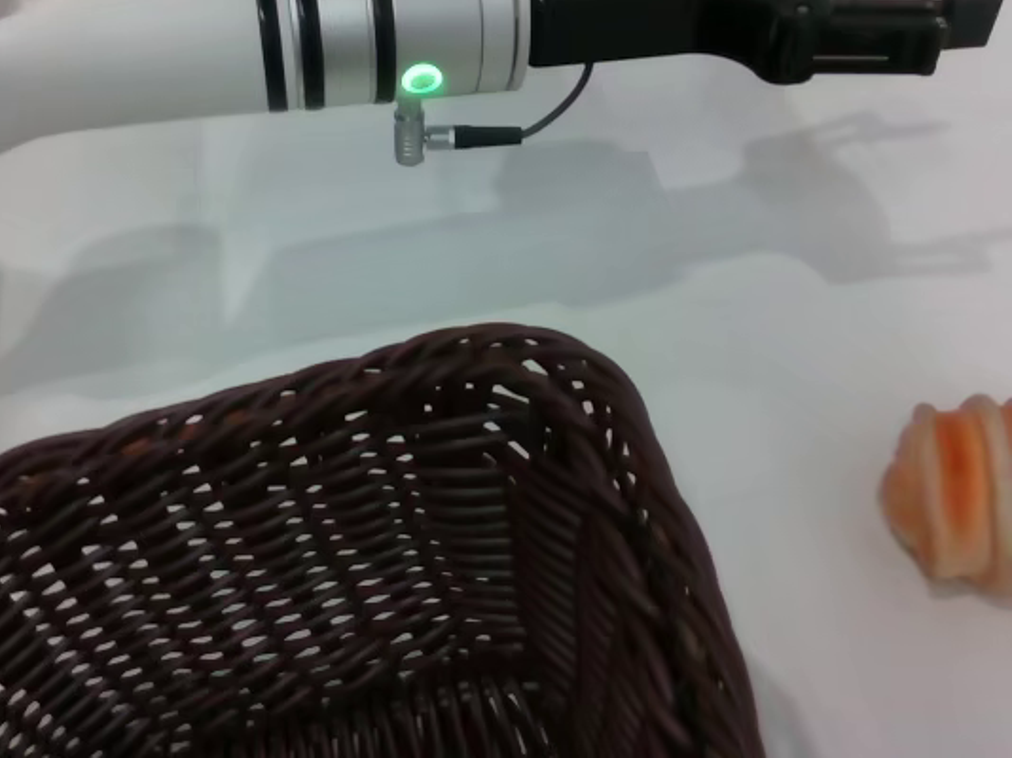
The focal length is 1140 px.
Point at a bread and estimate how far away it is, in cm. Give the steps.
Position in the image: (956, 484)
Edges: (945, 412), (945, 586)
Span in the image = 586 − 412 = 174 px
True span ≈ 5.7 cm
Depth = focal length × true span / span in the image = 1140 × 5.7 / 174 = 37.3 cm
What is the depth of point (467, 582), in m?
0.36
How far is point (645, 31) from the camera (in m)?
0.36
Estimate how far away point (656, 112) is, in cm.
56.7
